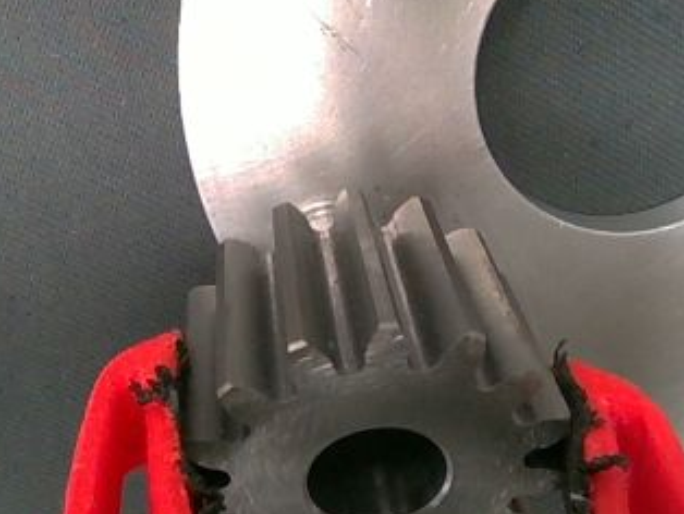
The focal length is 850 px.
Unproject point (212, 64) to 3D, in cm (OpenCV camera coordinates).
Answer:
(-1.9, -2.9, 12.3)

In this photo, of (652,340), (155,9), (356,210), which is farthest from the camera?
(652,340)

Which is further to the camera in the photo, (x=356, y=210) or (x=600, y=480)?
(x=356, y=210)

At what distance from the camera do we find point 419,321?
0.089 m

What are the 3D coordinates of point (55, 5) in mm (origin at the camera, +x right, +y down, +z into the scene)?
(-43, -38, 123)

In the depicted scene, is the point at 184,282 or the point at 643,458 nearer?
the point at 643,458

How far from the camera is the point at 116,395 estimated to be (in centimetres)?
8.6

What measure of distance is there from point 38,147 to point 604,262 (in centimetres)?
9.4

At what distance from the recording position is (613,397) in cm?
8.8

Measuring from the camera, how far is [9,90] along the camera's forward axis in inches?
5.03

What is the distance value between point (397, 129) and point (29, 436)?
0.283 ft

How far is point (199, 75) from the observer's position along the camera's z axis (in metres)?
0.124

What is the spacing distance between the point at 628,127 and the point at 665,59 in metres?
0.012

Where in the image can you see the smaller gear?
(371, 445)

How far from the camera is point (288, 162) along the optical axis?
13.0 cm

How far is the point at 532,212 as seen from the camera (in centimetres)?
13.8

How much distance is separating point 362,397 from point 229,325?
0.016 m

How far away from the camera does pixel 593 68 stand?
135 millimetres
